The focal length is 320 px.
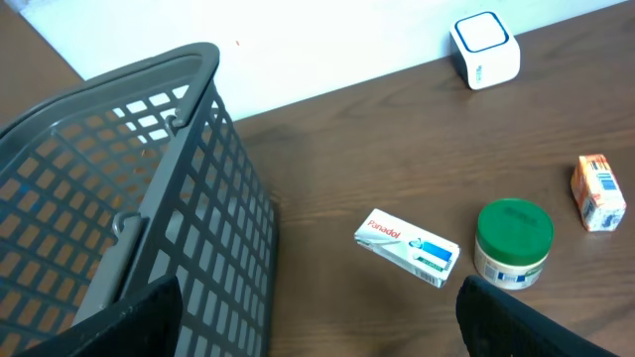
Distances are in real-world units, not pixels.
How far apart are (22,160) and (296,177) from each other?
0.367m

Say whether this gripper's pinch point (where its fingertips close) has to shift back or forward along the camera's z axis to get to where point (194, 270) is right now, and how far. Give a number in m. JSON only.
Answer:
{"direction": "forward", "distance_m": 0.156}

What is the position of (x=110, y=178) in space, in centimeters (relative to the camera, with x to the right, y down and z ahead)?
(-30.3, 0.1, 46.4)

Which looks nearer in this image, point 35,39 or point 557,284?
point 557,284

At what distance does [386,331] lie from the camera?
36.3 centimetres

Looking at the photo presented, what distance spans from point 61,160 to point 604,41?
88.1cm

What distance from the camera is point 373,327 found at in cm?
36.9

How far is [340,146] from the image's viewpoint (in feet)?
1.934

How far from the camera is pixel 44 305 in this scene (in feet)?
1.137

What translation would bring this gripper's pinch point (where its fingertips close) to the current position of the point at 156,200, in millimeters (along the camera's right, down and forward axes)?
(-103, -19, 110)

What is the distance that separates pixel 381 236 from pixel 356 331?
11.6 cm

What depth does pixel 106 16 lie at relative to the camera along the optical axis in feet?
1.939

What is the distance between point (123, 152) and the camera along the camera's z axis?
0.445 m

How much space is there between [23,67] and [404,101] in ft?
2.266

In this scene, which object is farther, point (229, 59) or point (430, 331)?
point (229, 59)

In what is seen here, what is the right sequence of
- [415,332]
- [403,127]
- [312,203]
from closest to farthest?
[415,332] → [312,203] → [403,127]

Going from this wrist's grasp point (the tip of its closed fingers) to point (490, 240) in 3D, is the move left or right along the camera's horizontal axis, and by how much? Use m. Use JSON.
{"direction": "right", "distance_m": 0.166}

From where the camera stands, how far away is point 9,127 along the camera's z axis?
1.219 feet

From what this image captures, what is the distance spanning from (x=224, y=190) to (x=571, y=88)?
0.556m

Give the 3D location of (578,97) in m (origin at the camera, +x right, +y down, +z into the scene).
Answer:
(0.404, -0.126, 0.497)

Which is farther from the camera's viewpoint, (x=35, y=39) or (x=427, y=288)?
(x=35, y=39)

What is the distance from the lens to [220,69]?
0.677 meters

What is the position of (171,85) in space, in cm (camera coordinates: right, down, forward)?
(-17.3, -10.8, 37.3)

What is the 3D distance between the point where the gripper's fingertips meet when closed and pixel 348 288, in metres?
0.333

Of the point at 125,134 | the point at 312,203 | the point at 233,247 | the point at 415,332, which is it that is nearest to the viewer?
the point at 233,247

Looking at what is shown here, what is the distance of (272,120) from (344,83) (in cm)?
18.0

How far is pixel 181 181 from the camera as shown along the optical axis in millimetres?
231
